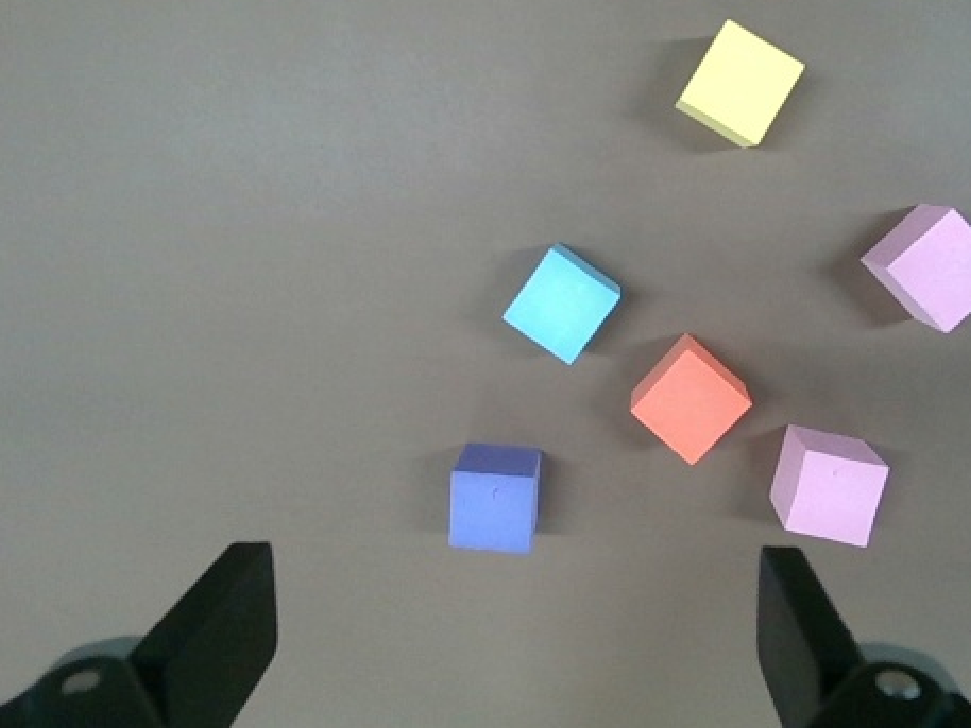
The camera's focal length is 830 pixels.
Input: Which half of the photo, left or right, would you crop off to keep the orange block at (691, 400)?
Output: left
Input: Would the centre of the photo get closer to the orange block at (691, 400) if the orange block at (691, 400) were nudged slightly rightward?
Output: no
